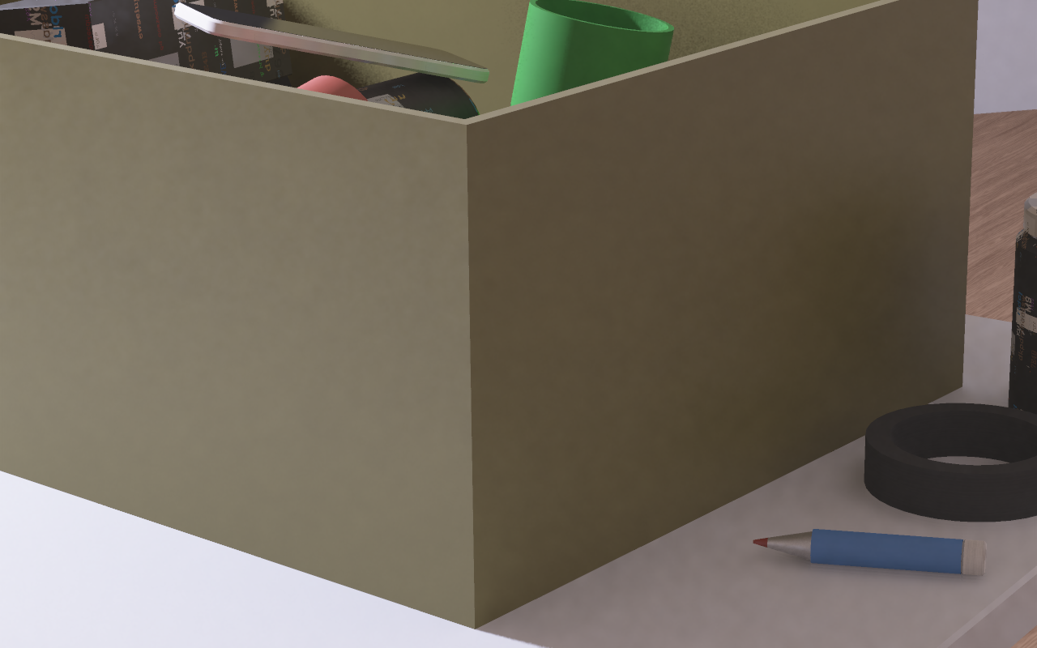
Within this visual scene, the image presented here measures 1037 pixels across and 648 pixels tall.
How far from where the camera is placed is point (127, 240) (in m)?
1.245

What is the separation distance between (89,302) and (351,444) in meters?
0.168

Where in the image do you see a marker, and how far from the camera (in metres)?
(883, 551), 1.212 metres

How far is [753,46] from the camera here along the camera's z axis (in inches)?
48.90

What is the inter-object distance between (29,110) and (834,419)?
1.381 ft

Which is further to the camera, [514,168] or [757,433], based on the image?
[757,433]

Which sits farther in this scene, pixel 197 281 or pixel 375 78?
pixel 375 78

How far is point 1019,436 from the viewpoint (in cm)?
133.7

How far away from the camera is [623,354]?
1.209 m

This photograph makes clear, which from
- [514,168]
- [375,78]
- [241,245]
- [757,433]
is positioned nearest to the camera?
[514,168]

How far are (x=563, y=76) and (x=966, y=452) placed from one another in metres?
0.278

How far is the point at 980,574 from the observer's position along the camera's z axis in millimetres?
1208

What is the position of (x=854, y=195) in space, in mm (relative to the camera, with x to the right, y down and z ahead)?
(164, -63, 1334)

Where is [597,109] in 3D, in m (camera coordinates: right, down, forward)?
(0.034, -0.091, 1.160)

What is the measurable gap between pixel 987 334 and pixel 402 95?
0.366 m

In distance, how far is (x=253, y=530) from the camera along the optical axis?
1.238m

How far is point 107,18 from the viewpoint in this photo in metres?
1.436

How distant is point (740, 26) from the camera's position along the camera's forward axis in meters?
1.482
